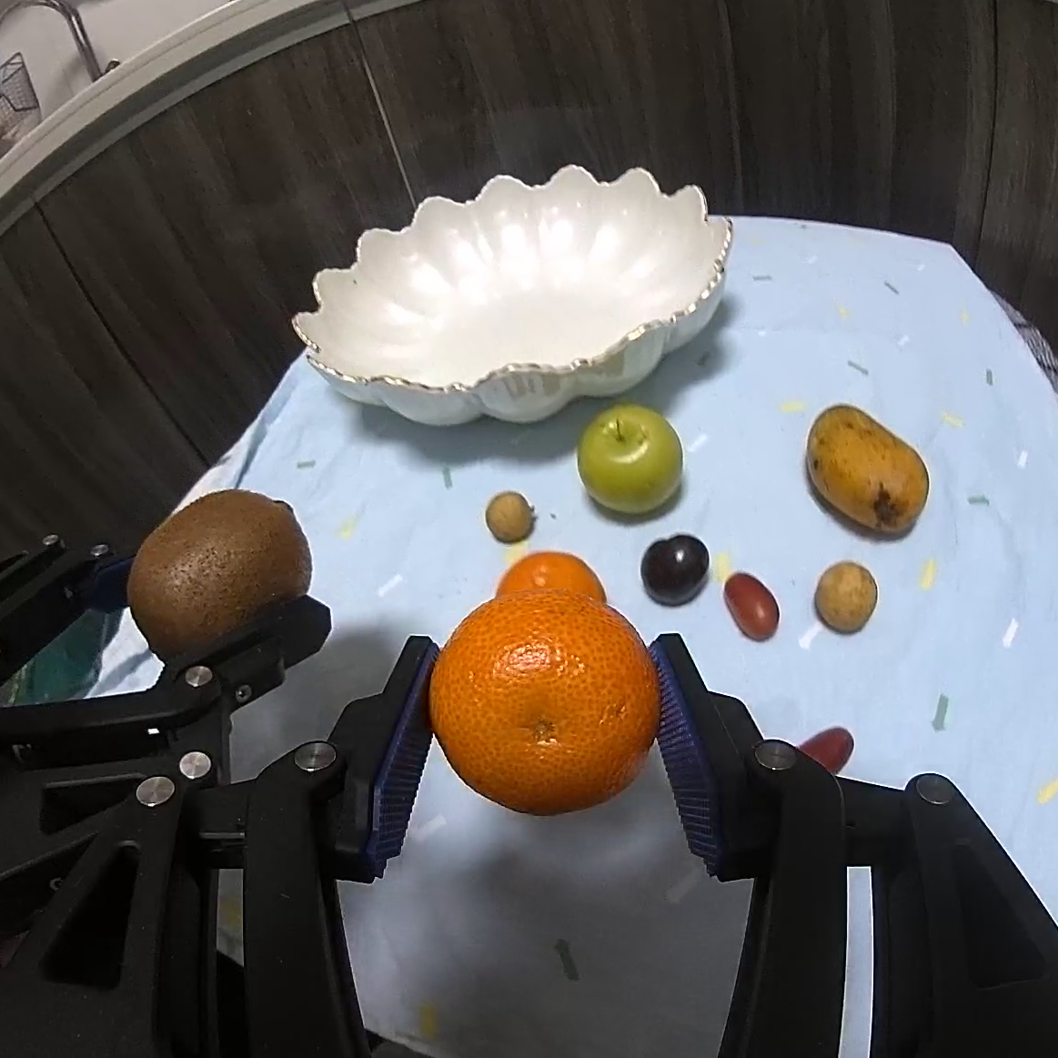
To fit around the green apple at column 627, row 456, the fingers should spread 0.047 m.
Seen from the camera, the light blue cloth at column 1001, row 665 lies at a depth of 0.166 m.
The span of the orange at column 541, row 690 from edge to edge is 0.042 m.
The distance between the camera and the orange at column 541, row 690 comes out to 0.092 m.
Straight-line distance, the green apple at column 627, row 456 to the light blue cloth at column 1001, row 665: 0.190 m.
